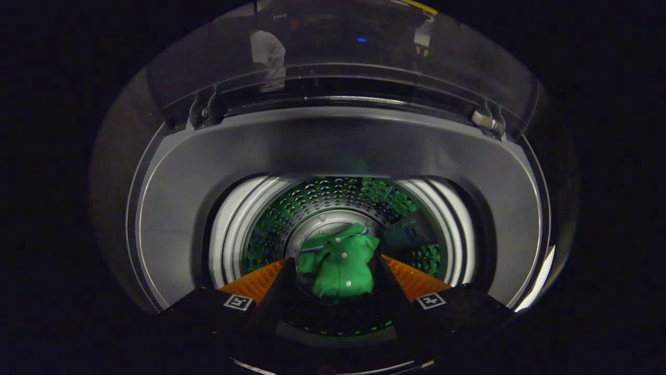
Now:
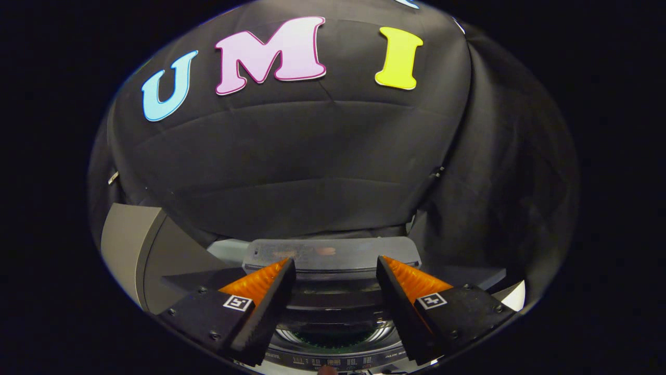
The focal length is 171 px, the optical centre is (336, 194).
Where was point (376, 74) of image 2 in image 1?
out of view
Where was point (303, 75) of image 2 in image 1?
out of view
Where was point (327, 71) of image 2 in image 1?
out of view
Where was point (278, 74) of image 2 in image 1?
out of view
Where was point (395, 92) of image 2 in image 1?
out of view
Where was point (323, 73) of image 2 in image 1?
out of view
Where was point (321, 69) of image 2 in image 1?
out of view
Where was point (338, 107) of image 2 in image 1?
out of view
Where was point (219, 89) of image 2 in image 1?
out of view
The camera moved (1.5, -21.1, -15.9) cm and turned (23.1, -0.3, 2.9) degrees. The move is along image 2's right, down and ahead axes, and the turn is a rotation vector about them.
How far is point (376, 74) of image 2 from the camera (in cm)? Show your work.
Match in image 1: out of view, so can't triangulate
Estimated depth ≈ 40.1 cm
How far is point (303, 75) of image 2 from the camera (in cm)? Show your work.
Match in image 1: out of view, so can't triangulate
Estimated depth ≈ 38.3 cm
